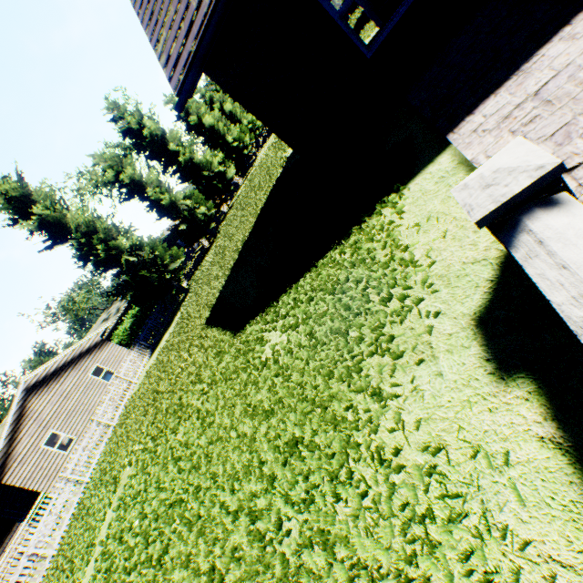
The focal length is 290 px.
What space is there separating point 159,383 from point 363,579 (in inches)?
406

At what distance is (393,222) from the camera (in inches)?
138

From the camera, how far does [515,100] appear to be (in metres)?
2.69

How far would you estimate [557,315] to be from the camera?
1.73 meters

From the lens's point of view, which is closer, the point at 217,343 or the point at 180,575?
the point at 180,575

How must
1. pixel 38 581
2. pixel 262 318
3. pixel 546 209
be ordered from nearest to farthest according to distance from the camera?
pixel 546 209 → pixel 262 318 → pixel 38 581

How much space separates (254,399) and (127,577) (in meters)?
3.79

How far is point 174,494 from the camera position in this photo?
15.3 feet

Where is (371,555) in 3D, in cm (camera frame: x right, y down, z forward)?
(51, 168, 186)

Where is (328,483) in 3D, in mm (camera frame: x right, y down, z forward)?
(299, 1552, 2359)

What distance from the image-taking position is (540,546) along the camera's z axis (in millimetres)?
1381

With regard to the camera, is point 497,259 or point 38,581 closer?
point 497,259

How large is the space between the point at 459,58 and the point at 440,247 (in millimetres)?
3332

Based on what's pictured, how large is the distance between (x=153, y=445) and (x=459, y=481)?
726cm

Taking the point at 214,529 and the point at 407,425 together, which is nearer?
the point at 407,425

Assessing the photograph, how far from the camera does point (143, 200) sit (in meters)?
24.2

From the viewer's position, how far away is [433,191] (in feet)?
10.5

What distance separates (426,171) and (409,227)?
0.80 metres

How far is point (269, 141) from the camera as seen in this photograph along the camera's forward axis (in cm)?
3806

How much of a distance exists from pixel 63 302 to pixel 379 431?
7451cm

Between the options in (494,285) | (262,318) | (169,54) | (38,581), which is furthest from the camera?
(38,581)

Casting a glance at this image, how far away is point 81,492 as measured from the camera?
1259cm

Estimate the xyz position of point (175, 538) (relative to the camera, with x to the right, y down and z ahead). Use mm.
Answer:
(-1575, 3354, 3953)
